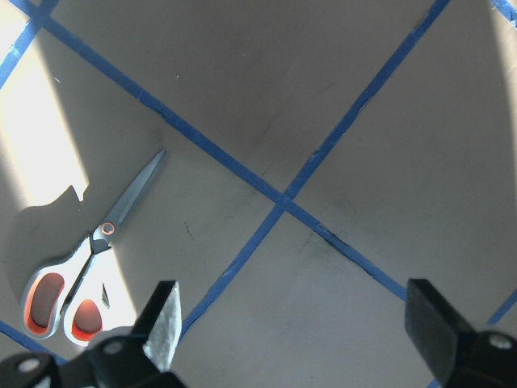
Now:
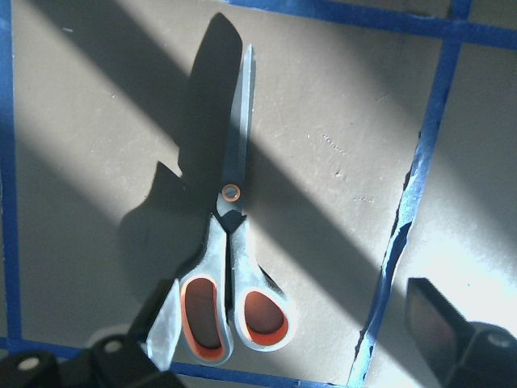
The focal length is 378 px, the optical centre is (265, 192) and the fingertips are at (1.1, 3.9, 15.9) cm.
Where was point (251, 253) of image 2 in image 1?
[102, 273]
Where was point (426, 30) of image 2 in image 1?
[268, 194]
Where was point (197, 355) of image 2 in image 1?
[26, 326]
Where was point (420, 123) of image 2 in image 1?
[244, 244]
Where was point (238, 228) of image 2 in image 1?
[101, 252]
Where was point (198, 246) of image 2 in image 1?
[68, 251]
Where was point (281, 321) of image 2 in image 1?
[98, 328]
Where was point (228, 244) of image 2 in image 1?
[88, 260]
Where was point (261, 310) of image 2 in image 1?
[88, 315]
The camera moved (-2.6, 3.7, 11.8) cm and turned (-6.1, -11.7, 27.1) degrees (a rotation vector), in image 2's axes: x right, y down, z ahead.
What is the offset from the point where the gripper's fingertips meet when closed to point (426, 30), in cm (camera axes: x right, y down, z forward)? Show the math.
Match in image 1: (268, 194)
Lens distortion: small
With the camera's turn undone = (268, 194) rotated by (6.1, 11.7, -27.1) degrees = (335, 135)
Parallax in y = 135 − 30 = 105 px
Pixels from centre = 135 − 192 = -57 px
Depth = (focal length × move down − pixels from centre × move ahead) ÷ parallax = (378 × 3.7 − (-57) × 11.8) ÷ 105 = (1398.6 − (-672.6)) ÷ 105 = 2071.2 ÷ 105 = 19.7 cm
Right of the camera = (x − centre x) × depth ÷ focal length = (426 − 265) × 19.7 ÷ 378 = 8.4 cm
Down from the camera = (y − centre y) × depth ÷ focal length = (30 − 192) × 19.7 ÷ 378 = -8.4 cm
Offset = (right, down, depth) − fingertips = (8.4, -8.4, 19.7) − (1.1, 3.9, 15.9) = (7.3, -12.3, 3.8) cm
Between the fingers? no
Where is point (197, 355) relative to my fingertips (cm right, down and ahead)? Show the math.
Match in image 1: (26, 326)
Lens distortion: small
With the camera's turn undone = (26, 326) rotated by (6.1, 11.7, -27.1) degrees = (193, 340)
Parallax in y = 340 − 355 = -15 px
Pixels from centre = 340 − 192 = 148 px
Depth = (focal length × move down − pixels from centre × move ahead) ÷ parallax = (378 × 3.7 − 148 × 11.8) ÷ (-15) = (1398.6 − 1746.4) ÷ (-15) = -347.8 ÷ (-15) = 23.2 cm
Right of the camera = (x − centre x) × depth ÷ focal length = (197 − 265) × 23.2 ÷ 378 = -4.2 cm
Down from the camera = (y − centre y) × depth ÷ focal length = (355 − 192) × 23.2 ÷ 378 = 10.0 cm
Offset = (right, down, depth) − fingertips = (-4.2, 10.0, 23.2) − (1.1, 3.9, 15.9) = (-5.3, 6.1, 7.3) cm
Between the fingers? no
